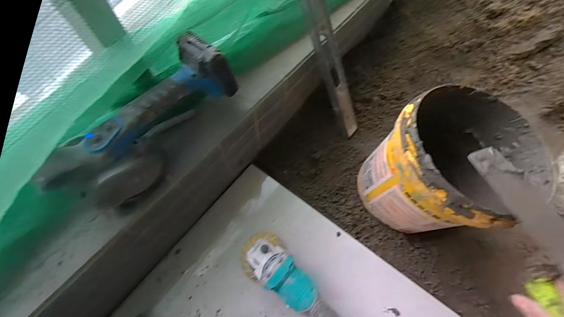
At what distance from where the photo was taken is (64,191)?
321 millimetres

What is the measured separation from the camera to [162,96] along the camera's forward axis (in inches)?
14.06

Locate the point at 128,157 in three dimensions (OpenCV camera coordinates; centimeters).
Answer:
(-22.7, -0.1, 36.1)

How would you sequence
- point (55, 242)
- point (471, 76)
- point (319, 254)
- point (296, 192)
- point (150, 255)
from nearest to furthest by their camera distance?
1. point (55, 242)
2. point (150, 255)
3. point (319, 254)
4. point (296, 192)
5. point (471, 76)

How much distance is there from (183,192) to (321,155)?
34.8 centimetres

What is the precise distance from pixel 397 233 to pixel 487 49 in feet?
2.217

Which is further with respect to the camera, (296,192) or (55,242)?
(296,192)

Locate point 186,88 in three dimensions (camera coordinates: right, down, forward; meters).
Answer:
(-0.151, -0.111, 0.388)

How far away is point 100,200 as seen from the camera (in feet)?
1.129

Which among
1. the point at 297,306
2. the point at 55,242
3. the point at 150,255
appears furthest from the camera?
the point at 150,255

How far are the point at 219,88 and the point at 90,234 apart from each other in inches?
11.81

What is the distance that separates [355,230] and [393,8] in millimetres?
748

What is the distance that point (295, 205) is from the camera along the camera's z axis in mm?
569

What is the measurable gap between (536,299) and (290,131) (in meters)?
0.557

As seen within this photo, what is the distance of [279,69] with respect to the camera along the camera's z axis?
0.522m

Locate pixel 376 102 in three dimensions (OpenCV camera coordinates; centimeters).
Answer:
(27.2, -16.1, 69.8)

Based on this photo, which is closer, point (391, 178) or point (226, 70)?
point (226, 70)

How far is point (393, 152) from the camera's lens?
440 millimetres

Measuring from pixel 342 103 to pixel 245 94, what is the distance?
269 millimetres

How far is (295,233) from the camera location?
20.86 inches

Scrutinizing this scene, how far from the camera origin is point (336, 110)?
2.016ft

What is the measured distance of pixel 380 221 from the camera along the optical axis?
1.821ft

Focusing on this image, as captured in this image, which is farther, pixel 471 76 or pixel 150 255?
pixel 471 76
